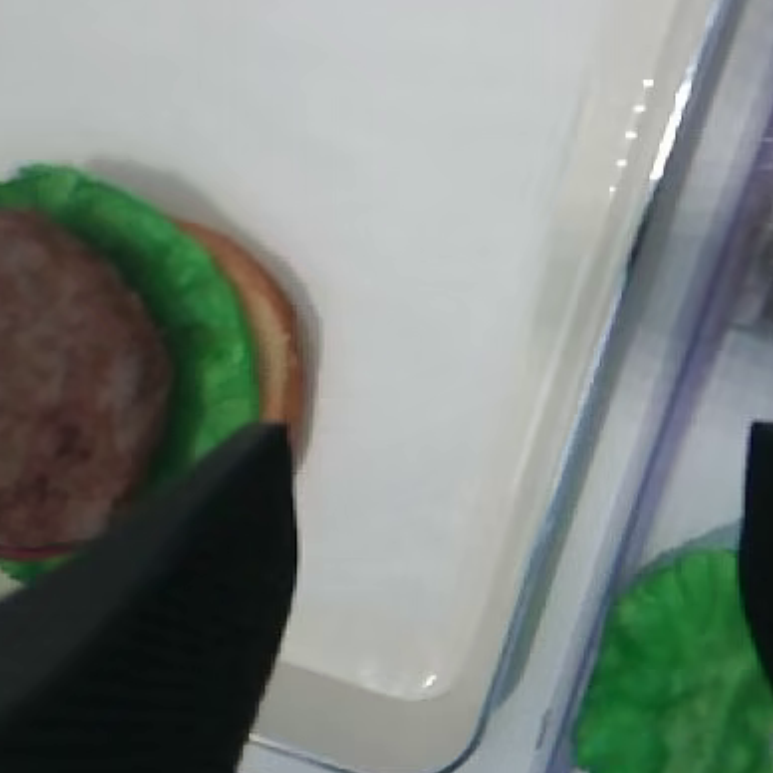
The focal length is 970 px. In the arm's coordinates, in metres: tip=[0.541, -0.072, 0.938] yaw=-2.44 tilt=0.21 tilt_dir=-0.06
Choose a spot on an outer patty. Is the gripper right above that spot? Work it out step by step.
Outer patty: at (24, 373)
Where the gripper would land: (599, 255)
Error right in the image ~ -0.142 m
Error up in the image ~ -0.027 m
Image right, in the arm's axes = (cos(yaw), sin(yaw)) = (cos(-2.44), sin(-2.44)) = (-0.764, -0.645)
Image up, in the arm's axes = (-sin(yaw), cos(yaw)) = (0.645, -0.764)
Move = error right * image right + error up * image up = -0.142 * (-0.764, -0.645) + (-0.027) * (0.645, -0.764) = (0.091, 0.112) m
New position = tip + move = (0.541, -0.072) + (0.091, 0.112) = (0.632, 0.040) m
Length of the move = sqrt(0.091**2 + 0.112**2) = 0.144 m
Lined up (within 0.02 m)? 0.144 >= 0.02, so no
